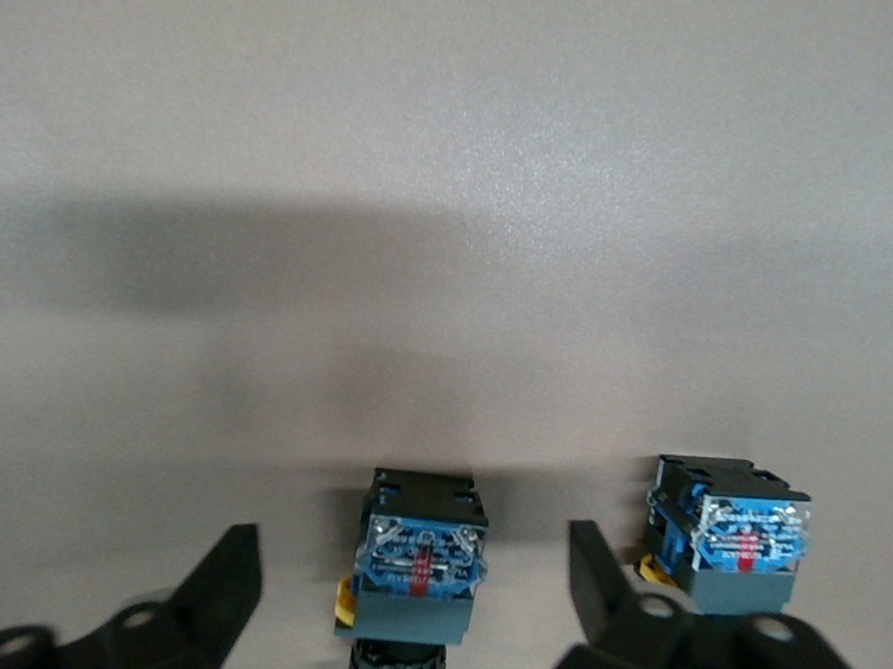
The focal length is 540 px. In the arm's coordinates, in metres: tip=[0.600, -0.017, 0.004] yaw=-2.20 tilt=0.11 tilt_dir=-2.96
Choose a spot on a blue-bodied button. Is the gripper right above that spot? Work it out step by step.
Blue-bodied button: at (419, 556)
Where the gripper would land: (414, 532)
Gap right in the picture ≈ 0.001 m
Gap up in the picture ≈ 0.006 m (measured parallel to the ground, though from here the point appears below the landing spot)
Picture right, in the arm's axes = (cos(yaw), sin(yaw)) = (cos(-2.20), sin(-2.20)) = (-0.589, -0.808)
Picture up, in the arm's axes = (-sin(yaw), cos(yaw)) = (0.808, -0.589)
Move = gap right × picture right + gap up × picture up = 0.001 × (-0.589, -0.808) + 0.006 × (0.808, -0.589) = (0.004, -0.004) m
Target = tip + move = (0.600, -0.017) + (0.004, -0.004) = (0.604, -0.021) m
Distance to move = √(0.004² + (-0.004)²) = 0.006 m
Lined up (within 0.02 m)? 0.006 < 0.02, so yes
